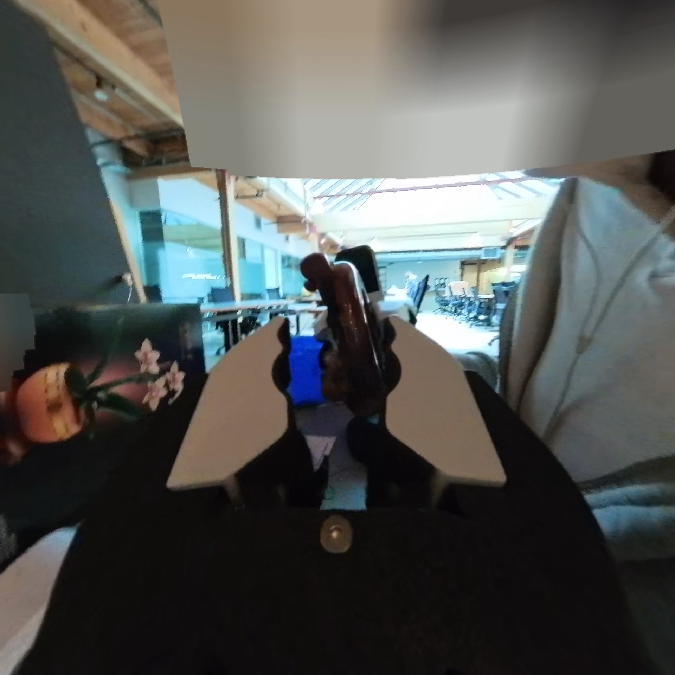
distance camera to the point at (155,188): 472.2 cm.
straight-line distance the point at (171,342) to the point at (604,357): 40.2 cm.
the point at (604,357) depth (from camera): 17.0 cm.
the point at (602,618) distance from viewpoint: 4.3 cm.
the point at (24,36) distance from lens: 37.6 cm.
